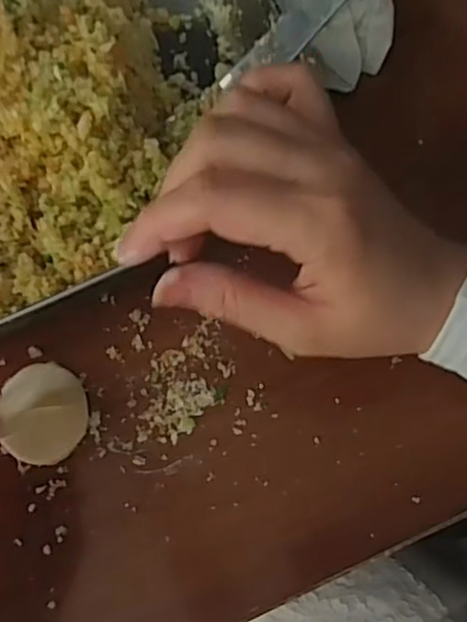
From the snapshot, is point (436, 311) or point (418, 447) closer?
point (436, 311)

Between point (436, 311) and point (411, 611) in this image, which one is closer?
point (436, 311)

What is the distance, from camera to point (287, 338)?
0.258 m

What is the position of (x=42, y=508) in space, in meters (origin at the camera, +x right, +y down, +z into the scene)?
(-0.094, 0.099, 0.315)

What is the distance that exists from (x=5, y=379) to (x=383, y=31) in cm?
27.0

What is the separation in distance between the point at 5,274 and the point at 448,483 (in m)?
0.236

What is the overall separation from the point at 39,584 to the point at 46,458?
61 mm

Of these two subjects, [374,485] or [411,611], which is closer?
[374,485]

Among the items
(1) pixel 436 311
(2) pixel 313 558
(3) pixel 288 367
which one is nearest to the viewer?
(1) pixel 436 311

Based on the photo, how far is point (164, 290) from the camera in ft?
0.834

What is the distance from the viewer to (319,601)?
1.429 ft

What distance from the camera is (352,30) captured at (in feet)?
1.256

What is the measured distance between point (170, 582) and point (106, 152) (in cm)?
21.1

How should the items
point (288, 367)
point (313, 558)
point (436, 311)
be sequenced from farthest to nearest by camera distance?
point (288, 367)
point (313, 558)
point (436, 311)

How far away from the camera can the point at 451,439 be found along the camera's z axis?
30.3 cm

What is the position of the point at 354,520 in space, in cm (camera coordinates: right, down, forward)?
(5.8, 10.1, 29.7)

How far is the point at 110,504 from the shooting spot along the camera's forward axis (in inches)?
12.30

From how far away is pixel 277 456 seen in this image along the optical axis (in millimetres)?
311

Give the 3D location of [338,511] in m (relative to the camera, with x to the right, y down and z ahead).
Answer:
(0.051, 0.097, 0.299)

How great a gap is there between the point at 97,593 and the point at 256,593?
0.077 m

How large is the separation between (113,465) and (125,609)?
7.0 cm

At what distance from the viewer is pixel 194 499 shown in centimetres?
30.9

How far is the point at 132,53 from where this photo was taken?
36.7cm
